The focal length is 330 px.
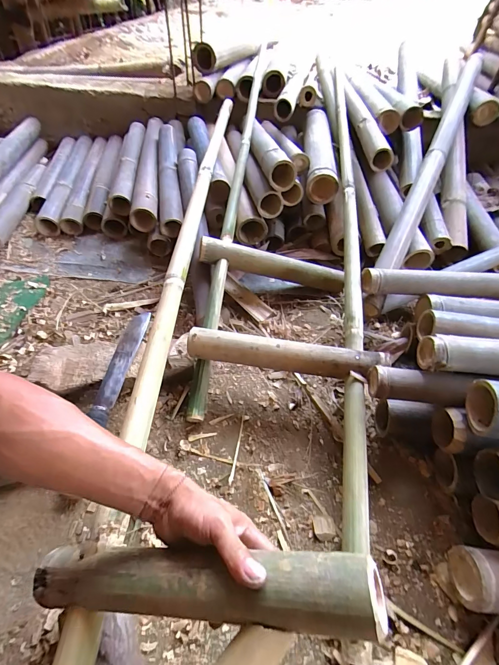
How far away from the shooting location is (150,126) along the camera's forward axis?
1.101 m

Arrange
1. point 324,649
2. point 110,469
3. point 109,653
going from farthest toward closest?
point 324,649, point 109,653, point 110,469

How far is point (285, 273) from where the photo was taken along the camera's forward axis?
76.6 centimetres

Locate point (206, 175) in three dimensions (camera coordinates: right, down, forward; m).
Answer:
(-0.101, -0.370, 0.768)

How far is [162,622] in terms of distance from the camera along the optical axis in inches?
16.00

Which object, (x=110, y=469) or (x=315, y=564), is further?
(x=110, y=469)

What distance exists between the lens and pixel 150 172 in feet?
2.945

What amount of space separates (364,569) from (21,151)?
4.715ft

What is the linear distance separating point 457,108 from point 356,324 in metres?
0.866

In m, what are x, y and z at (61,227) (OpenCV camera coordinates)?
(-0.530, -0.295, 0.918)

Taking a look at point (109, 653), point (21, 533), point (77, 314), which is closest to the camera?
point (109, 653)

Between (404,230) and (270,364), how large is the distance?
47.1 cm

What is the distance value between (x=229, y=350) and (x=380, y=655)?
0.442 m

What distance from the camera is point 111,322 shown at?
0.731 metres

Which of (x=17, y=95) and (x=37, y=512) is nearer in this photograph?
(x=37, y=512)

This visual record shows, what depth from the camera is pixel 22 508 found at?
495mm

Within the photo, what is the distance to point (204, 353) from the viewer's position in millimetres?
572

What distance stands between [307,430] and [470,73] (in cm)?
128.7

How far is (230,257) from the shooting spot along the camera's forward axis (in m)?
0.728

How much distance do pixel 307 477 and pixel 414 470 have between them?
0.567ft

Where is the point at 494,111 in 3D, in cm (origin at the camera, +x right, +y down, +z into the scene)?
(76.5, -69.1, 102.0)

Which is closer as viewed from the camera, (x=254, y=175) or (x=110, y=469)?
(x=110, y=469)

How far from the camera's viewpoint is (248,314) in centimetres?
75.4
